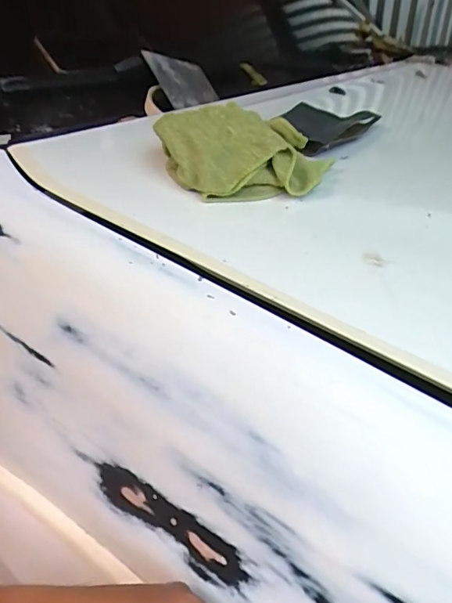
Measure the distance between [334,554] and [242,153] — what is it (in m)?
0.29

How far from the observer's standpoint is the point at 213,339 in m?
0.30

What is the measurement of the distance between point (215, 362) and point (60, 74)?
0.52 meters

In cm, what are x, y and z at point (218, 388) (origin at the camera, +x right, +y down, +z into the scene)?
(-0.5, 5.6, 29.0)

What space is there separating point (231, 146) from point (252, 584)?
1.051ft

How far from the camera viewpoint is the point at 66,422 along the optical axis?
0.37 m

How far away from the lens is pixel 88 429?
0.35 meters

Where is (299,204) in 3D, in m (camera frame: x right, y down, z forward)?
(0.062, -0.082, 0.375)

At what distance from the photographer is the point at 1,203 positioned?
0.40m

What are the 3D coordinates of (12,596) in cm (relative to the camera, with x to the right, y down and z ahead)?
(-13.3, 18.2, 27.5)

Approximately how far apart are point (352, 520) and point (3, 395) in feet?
1.08

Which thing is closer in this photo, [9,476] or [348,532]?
[348,532]

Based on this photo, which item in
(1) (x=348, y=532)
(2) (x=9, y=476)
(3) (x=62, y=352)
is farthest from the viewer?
(2) (x=9, y=476)

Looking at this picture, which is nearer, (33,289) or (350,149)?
(33,289)

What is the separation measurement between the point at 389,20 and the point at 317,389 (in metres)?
2.07

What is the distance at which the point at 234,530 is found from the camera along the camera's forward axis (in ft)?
0.94

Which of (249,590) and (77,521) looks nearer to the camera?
(249,590)

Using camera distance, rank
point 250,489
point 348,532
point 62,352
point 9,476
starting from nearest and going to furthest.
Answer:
point 348,532 → point 250,489 → point 62,352 → point 9,476

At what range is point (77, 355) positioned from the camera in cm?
34.8

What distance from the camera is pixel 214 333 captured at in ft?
0.98

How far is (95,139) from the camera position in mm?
485

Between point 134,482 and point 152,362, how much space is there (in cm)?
9.5

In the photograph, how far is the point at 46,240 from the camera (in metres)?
0.37
